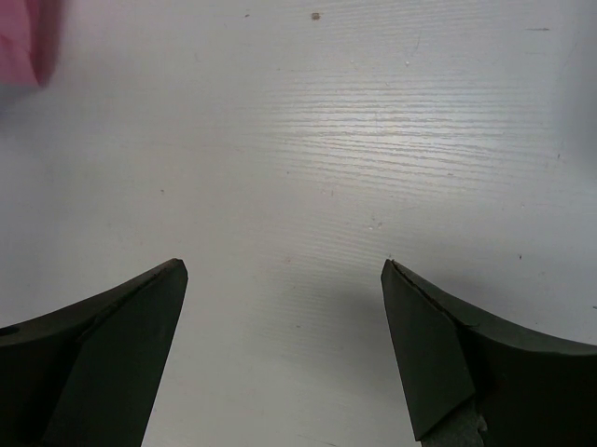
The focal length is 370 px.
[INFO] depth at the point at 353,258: 268 mm
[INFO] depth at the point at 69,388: 75 mm
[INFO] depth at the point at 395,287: 134 mm
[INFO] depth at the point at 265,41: 275 mm
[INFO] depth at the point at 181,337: 325 mm
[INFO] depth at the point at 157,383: 123 mm
